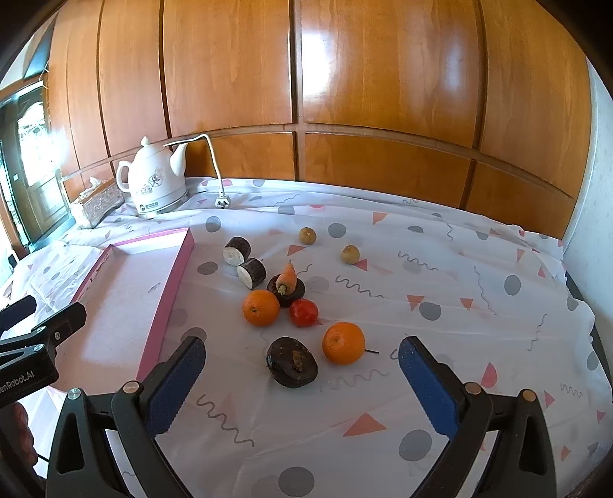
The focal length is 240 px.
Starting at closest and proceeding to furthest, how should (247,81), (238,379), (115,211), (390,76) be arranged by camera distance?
(238,379) < (390,76) < (247,81) < (115,211)

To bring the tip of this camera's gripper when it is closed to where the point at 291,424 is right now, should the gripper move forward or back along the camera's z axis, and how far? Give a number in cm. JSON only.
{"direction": "forward", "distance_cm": 3.5}

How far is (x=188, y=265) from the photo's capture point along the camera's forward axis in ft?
1.073

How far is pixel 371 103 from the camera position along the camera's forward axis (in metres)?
0.364

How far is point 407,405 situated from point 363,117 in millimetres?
475

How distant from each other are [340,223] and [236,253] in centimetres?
18.3

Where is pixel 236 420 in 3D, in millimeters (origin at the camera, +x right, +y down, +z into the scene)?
(-56, 131, 165)

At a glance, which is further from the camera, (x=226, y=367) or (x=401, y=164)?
(x=401, y=164)

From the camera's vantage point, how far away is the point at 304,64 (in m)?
0.342

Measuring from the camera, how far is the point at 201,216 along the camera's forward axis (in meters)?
0.402

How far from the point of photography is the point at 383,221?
377 millimetres

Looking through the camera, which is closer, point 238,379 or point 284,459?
point 284,459

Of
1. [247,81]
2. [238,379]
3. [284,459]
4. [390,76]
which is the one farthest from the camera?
[247,81]

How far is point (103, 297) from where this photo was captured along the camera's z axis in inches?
10.62

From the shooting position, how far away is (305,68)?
34.8 centimetres

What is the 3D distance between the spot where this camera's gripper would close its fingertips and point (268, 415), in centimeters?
10.3

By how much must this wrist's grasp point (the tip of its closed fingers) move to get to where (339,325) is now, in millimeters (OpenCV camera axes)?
(35, 18, 86)

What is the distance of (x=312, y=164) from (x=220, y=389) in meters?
0.461

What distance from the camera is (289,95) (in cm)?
39.5

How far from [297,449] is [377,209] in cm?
41.5

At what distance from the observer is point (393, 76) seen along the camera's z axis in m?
0.312

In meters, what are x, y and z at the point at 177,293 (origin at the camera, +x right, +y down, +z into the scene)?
(-0.165, 0.035, 0.283)

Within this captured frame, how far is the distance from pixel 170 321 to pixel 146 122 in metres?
0.643

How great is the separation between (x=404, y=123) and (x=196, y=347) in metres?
0.488

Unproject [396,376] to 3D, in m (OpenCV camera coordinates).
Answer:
(0.092, 0.106, 0.199)

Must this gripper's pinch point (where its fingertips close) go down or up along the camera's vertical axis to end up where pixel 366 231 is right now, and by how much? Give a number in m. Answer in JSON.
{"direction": "up", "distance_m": 0.097}

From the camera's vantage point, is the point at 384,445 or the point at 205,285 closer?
the point at 384,445
